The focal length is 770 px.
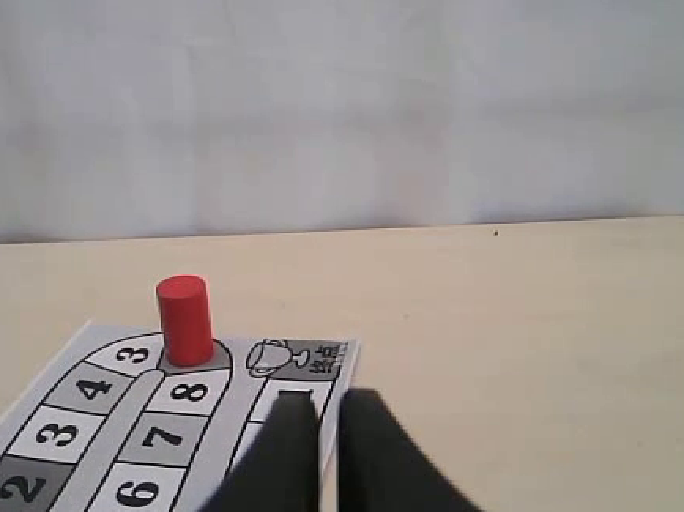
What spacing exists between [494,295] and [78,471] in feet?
1.089

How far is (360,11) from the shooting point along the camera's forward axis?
63.0 cm

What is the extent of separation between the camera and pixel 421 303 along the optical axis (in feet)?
1.962

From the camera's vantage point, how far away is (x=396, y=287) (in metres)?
0.623

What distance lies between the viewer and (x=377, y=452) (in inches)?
3.69

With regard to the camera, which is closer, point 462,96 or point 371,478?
point 371,478

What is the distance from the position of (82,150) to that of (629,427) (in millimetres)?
492

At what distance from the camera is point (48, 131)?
67.2 cm

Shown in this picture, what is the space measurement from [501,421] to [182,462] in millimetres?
190

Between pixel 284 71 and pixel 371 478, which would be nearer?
pixel 371 478

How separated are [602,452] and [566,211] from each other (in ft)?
1.073

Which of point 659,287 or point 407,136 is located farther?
point 407,136

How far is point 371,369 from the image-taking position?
520mm

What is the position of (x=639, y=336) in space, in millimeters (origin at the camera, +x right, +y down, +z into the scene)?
(204, 56, 551)

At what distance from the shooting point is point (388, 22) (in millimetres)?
635

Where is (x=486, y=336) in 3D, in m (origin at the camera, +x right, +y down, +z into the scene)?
(0.101, 0.057, 0.555)

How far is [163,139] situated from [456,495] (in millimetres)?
631

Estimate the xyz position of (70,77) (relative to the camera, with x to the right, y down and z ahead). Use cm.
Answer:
(-23.0, -15.0, 64.9)

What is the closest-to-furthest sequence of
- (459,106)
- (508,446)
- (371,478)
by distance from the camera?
(371,478) < (508,446) < (459,106)

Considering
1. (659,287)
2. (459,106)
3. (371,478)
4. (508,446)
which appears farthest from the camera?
(459,106)

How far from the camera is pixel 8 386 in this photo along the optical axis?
512mm

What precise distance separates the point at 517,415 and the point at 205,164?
1.186 ft

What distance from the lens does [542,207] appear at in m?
0.724
